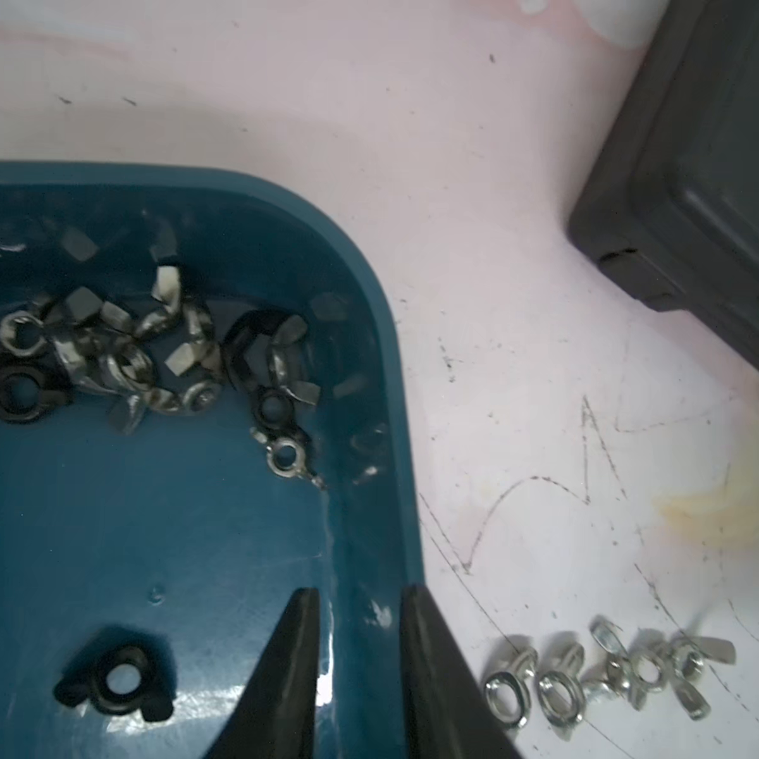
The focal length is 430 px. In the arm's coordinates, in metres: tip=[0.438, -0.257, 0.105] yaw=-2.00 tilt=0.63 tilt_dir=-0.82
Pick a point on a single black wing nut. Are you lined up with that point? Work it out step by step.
Single black wing nut: at (119, 682)
Going straight down, the gripper lands at: (307, 526)
Error right in the picture ≈ -0.067 m
Error up in the picture ≈ -0.047 m
Picture right, in the arm's axes = (cos(yaw), sin(yaw)) = (cos(-2.00), sin(-2.00)) = (-0.416, -0.909)
Picture up, in the arm's axes = (-sin(yaw), cos(yaw)) = (0.909, -0.416)
Move = error right · picture right + error up · picture up = -0.067 · (-0.416, -0.909) + (-0.047) · (0.909, -0.416) = (-0.015, 0.080) m
Goal = tip + move = (0.438, -0.257) + (-0.015, 0.080) = (0.423, -0.177) m
Distance to move = √((-0.015)² + 0.080²) = 0.081 m
Lined up (within 0.02 m)? 0.081 ≥ 0.02, so no
